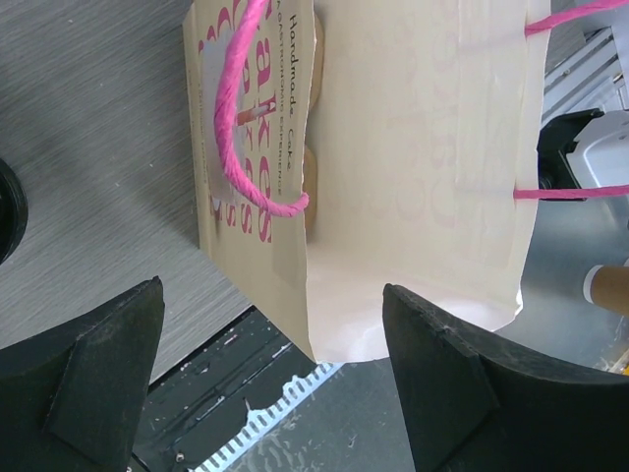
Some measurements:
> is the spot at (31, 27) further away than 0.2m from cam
Yes
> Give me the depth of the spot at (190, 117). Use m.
0.387
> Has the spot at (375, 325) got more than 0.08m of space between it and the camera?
Yes
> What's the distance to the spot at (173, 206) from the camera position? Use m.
0.391
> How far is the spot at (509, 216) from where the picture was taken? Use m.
0.224
